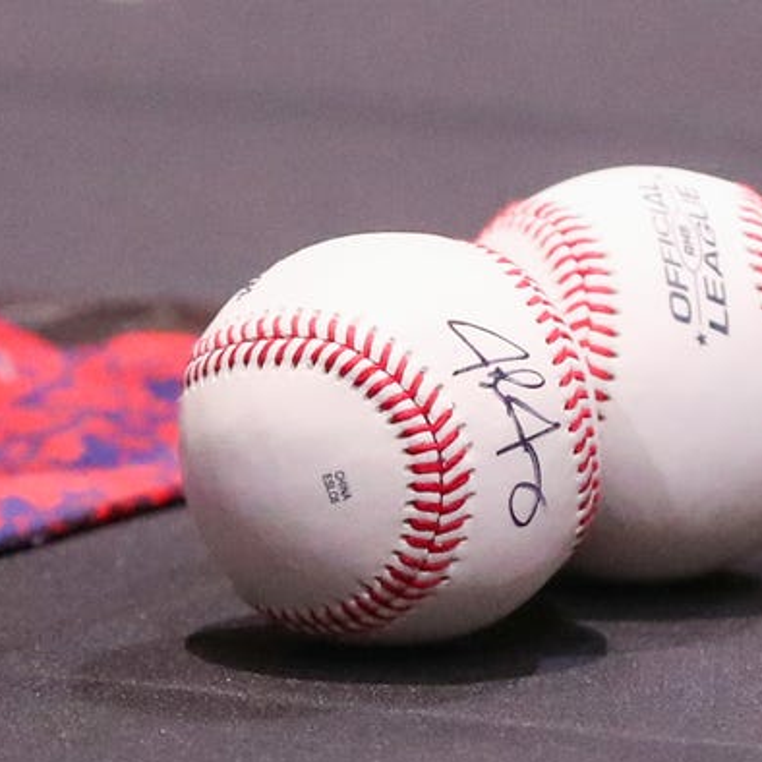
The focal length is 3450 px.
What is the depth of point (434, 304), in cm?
61.9
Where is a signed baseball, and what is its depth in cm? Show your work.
Pixel: (389, 438)
Edge pixels: (180, 445), (594, 430)
Size in the image = sqrt((594 - 180)^2 + (445 - 430)^2) = 414 px
Actual size ≈ 7.4 cm
Depth = focal length * actual size / size in the image = 3450 * 7.4 / 414 = 61.7 cm
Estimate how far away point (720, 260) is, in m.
0.66
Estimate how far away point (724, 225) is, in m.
0.67
